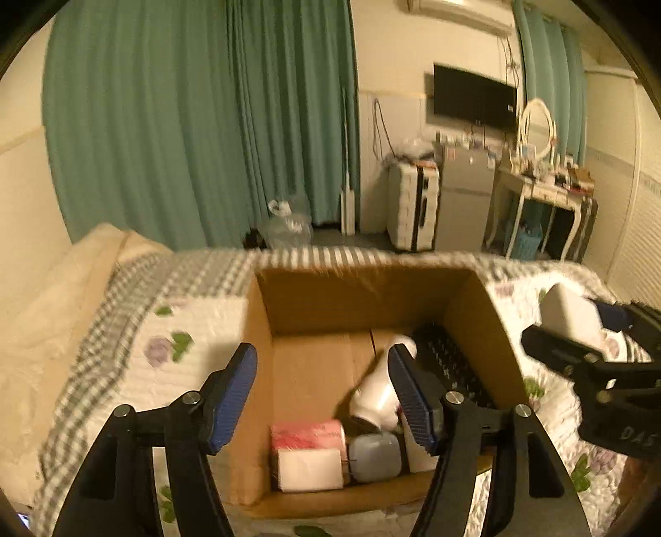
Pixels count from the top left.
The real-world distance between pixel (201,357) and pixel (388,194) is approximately 178 cm.
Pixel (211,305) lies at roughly 33 cm from the camera.
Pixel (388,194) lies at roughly 175 cm from the camera.
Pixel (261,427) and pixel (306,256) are 30 cm apart.
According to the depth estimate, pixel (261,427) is 18 cm from the camera.
